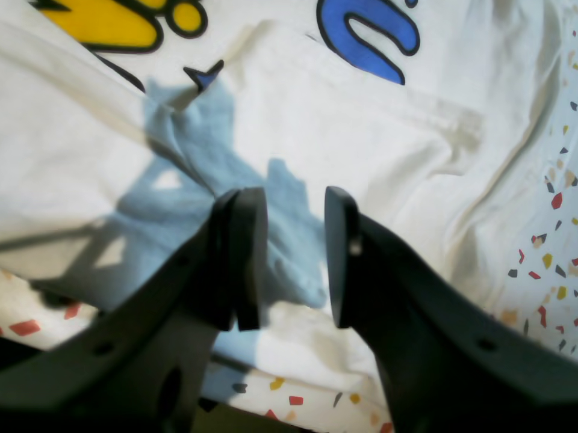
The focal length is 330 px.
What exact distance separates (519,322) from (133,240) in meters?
0.30

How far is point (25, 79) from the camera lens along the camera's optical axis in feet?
0.45

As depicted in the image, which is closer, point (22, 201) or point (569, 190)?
point (22, 201)

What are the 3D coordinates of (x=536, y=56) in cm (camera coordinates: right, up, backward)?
(19.4, 12.5, -25.3)

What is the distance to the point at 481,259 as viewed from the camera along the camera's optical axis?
0.778 ft

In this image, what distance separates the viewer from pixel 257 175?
175mm

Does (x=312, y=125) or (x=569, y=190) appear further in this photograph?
(x=569, y=190)

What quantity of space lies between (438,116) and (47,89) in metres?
0.21

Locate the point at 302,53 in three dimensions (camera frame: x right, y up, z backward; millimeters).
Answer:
(7, 88, -178)

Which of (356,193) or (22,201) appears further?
(356,193)

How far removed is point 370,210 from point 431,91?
0.09 m

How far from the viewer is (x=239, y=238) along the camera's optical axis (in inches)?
3.30

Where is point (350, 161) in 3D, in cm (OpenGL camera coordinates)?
(3.6, 3.3, -19.6)

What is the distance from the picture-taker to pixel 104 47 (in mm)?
148

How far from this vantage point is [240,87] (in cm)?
16.6

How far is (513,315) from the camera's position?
26.9 cm

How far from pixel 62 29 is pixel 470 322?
0.600ft

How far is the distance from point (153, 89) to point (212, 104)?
0.03 metres

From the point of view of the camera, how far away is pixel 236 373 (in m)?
0.19

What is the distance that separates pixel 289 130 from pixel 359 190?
0.06 metres

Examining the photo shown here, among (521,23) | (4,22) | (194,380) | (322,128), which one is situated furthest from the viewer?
(521,23)

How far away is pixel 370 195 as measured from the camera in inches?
7.99

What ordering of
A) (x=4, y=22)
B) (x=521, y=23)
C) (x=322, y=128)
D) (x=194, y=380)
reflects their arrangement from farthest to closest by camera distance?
(x=521, y=23) → (x=322, y=128) → (x=4, y=22) → (x=194, y=380)
